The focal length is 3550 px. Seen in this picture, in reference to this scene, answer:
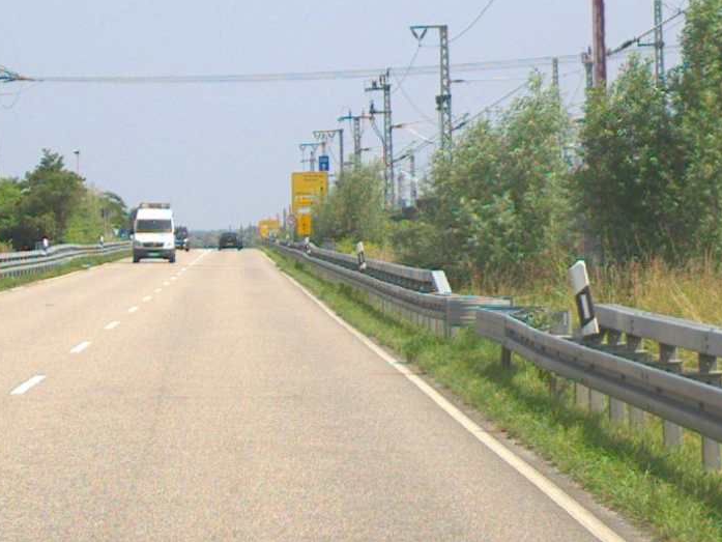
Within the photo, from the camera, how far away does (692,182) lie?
51.6 metres

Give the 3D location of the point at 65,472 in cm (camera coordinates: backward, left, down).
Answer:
(-2214, 185, 124)

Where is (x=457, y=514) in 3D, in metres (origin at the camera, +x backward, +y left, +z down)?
(-19.28, -0.52, 1.31)

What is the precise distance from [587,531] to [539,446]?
6.89 metres

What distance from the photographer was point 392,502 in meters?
20.1

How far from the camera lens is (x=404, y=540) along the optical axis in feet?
58.0

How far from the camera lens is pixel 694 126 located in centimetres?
5208

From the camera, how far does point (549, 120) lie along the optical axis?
7553cm

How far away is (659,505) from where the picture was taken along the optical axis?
19.0 metres

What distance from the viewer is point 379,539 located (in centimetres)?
1766

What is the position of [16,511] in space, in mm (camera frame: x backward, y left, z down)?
(-19115, 1864, 1290)

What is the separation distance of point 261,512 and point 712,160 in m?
33.4

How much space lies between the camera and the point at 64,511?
752 inches

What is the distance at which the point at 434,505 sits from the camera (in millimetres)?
19614
